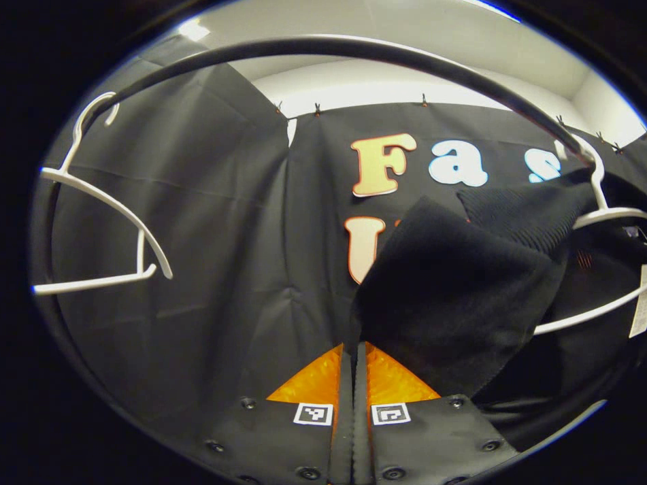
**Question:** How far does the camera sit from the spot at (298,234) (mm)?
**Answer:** 917 millimetres

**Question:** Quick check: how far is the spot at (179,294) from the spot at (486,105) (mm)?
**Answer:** 1601 millimetres

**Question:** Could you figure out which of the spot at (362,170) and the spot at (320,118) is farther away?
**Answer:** the spot at (320,118)

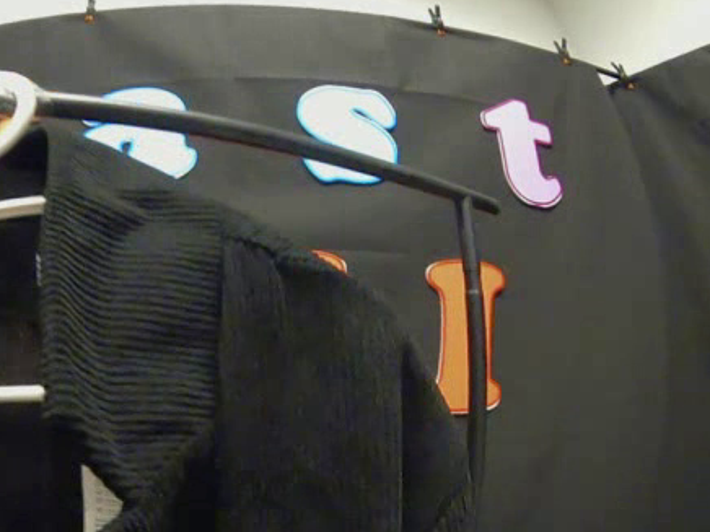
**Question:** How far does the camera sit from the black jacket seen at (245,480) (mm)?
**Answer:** 180 millimetres

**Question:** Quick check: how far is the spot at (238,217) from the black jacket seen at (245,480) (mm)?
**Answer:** 129 millimetres

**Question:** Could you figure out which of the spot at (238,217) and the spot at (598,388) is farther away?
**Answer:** the spot at (598,388)

